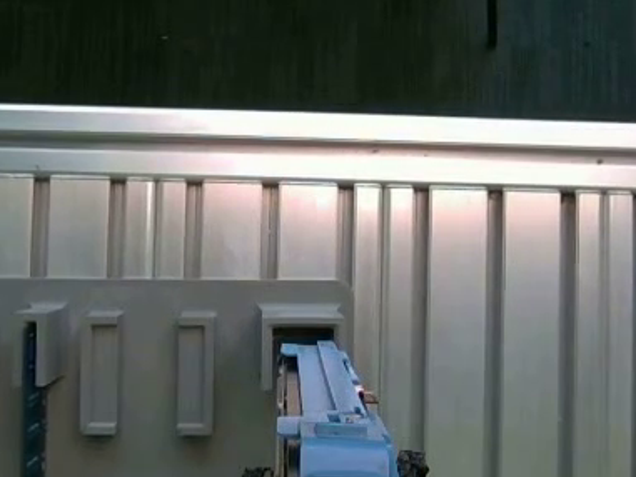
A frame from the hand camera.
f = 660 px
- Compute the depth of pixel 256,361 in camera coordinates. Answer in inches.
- 13.2 in
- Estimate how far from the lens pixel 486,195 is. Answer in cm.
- 35.5 cm
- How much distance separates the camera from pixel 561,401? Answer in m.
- 0.356 m
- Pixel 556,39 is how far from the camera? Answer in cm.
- 120.2 cm
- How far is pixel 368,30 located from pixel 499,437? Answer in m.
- 0.943 m
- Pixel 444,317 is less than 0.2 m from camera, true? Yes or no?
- no
